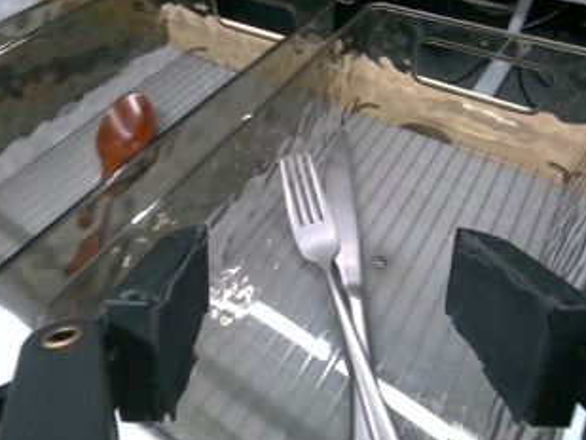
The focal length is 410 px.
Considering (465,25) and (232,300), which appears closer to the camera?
(232,300)

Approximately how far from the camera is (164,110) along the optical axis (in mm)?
324

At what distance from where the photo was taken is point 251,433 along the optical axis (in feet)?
0.595

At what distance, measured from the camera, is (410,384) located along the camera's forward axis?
0.191 meters

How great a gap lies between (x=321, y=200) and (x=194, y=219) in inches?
3.32

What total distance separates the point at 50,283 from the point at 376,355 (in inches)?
5.92

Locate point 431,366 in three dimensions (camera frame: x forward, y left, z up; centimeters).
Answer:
(19.5, -6.6, -7.0)

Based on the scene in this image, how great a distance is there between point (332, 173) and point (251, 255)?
7.9cm

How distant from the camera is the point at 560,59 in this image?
0.766 feet

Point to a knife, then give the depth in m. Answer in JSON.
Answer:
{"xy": [346, 219], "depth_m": 0.247}

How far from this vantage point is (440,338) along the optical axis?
8.02 inches

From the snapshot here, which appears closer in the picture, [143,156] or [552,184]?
[143,156]

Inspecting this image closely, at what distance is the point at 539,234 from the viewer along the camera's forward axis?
23.8 centimetres

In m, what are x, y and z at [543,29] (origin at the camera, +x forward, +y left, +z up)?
(1.391, -0.839, 0.640)

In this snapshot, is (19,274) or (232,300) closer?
(19,274)

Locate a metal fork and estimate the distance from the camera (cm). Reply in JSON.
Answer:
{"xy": [310, 224], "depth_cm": 24.1}

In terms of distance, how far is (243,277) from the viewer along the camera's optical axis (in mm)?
227

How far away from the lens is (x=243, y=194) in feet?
0.756

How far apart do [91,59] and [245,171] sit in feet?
0.633
